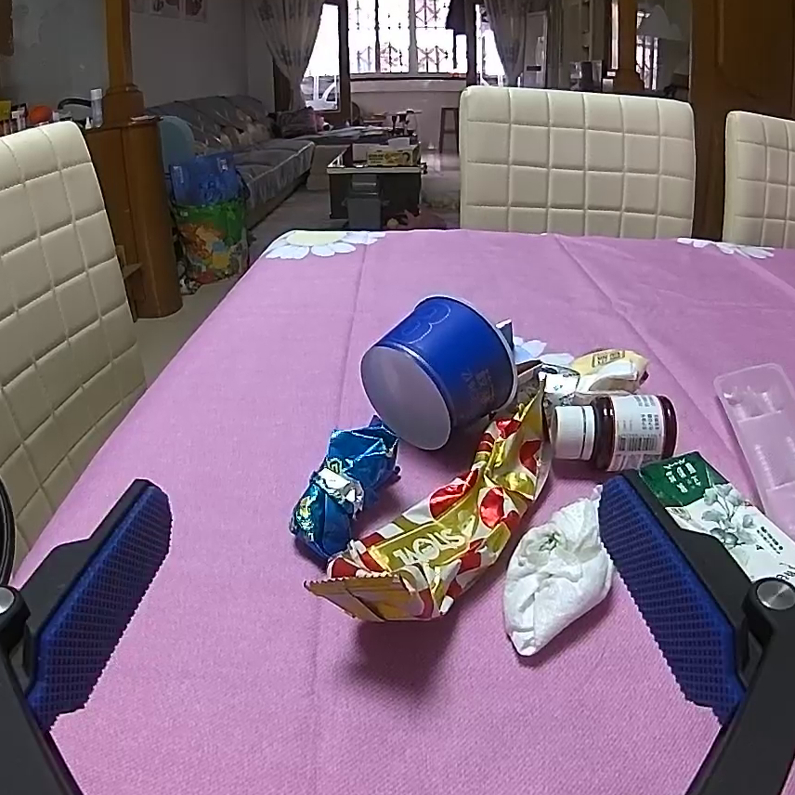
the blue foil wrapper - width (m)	0.03
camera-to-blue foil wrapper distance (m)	0.29
